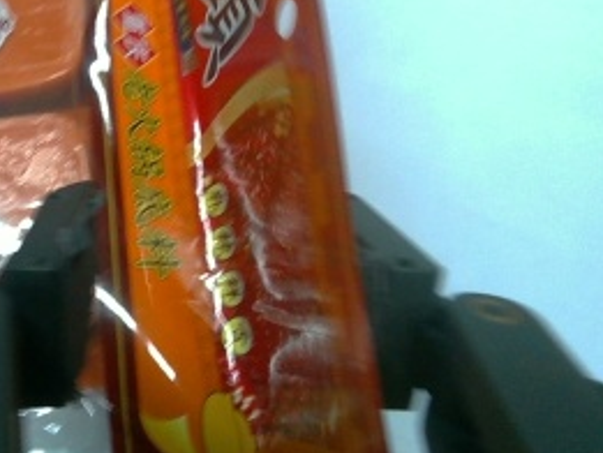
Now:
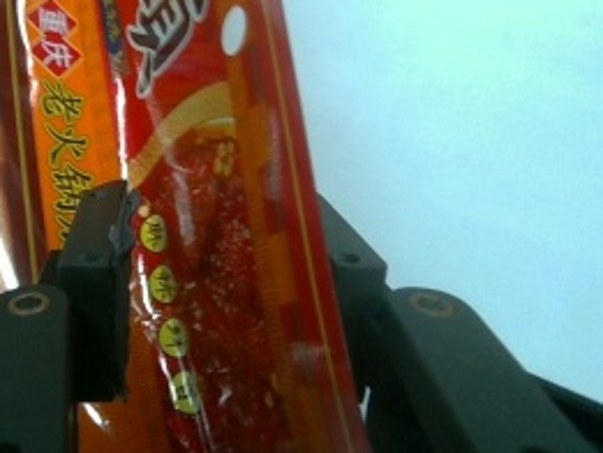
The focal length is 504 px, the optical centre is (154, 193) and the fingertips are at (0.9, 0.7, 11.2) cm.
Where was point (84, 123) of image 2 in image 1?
[157, 107]
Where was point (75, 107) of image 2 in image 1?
[149, 94]
